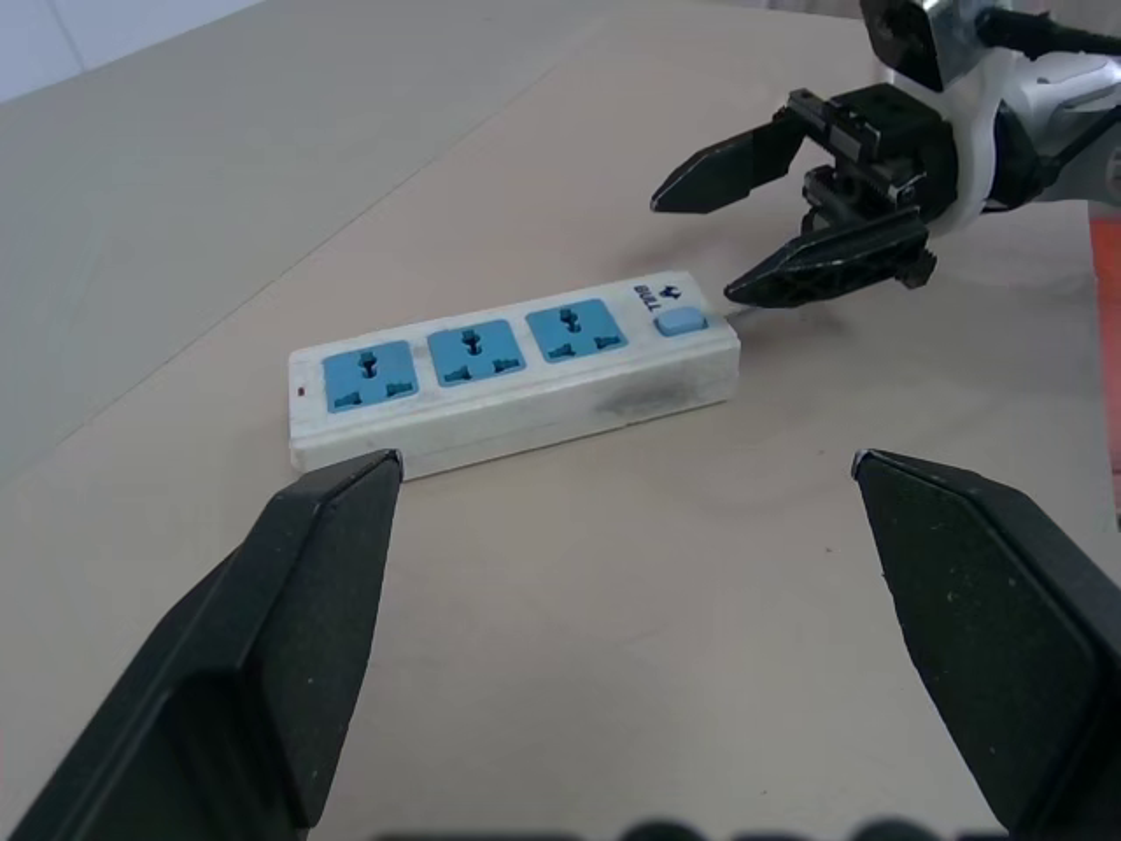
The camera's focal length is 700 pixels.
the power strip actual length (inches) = 6.8
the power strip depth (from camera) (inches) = 10.2
